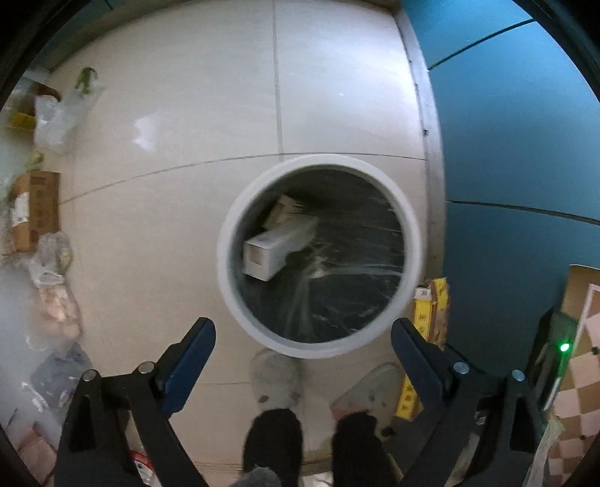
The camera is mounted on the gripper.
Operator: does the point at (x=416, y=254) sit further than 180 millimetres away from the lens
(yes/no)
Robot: Yes
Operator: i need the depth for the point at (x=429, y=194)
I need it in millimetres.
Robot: ~526 millimetres
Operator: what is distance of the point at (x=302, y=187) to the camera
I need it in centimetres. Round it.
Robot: ~35 centimetres
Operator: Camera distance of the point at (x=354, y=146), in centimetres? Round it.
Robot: ~49 centimetres
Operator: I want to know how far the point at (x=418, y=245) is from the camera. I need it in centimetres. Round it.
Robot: ~27 centimetres
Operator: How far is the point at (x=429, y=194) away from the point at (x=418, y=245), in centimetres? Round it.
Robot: ~35 centimetres
